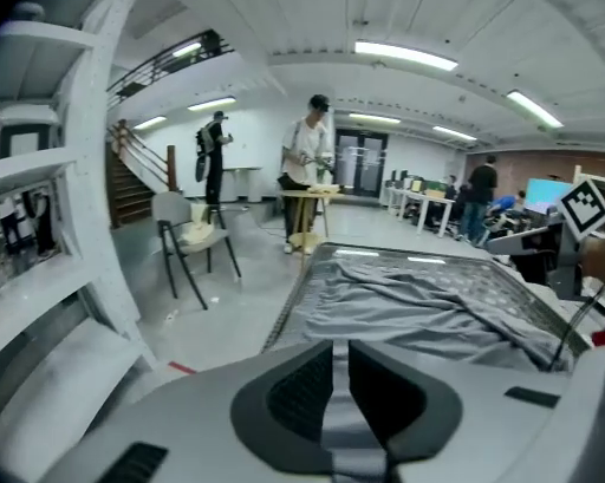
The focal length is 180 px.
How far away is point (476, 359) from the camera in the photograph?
0.426 ft

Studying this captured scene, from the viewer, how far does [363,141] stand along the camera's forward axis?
5.46 metres

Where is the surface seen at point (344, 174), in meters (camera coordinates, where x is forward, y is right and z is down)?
(5.999, 1.417, -2.397)

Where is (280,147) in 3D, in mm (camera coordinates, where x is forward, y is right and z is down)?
(3750, -521, -2065)

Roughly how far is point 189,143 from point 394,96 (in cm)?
493.2

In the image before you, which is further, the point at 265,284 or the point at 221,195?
the point at 221,195

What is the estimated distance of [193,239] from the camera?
1.16 metres

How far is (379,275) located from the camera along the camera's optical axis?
0.34 meters

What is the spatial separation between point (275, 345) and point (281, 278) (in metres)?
1.41

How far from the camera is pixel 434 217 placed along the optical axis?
3.31m

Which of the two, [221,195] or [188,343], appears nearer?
[188,343]

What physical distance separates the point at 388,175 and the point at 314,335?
6268 mm

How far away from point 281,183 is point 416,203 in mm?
3804

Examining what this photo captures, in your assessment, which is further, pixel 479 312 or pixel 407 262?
pixel 407 262

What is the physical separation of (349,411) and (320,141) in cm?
193.5

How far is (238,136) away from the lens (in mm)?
3863

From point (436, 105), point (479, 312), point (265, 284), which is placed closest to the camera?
point (479, 312)

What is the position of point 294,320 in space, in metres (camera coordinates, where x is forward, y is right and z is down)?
(0.234, -0.013, 0.109)

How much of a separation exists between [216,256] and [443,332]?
213.3cm

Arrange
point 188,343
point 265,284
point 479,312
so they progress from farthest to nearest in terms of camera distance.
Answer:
point 265,284
point 188,343
point 479,312

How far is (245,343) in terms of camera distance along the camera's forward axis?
937mm

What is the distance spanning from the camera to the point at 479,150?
3.54 meters

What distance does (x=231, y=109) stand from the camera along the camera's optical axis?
12.095 feet
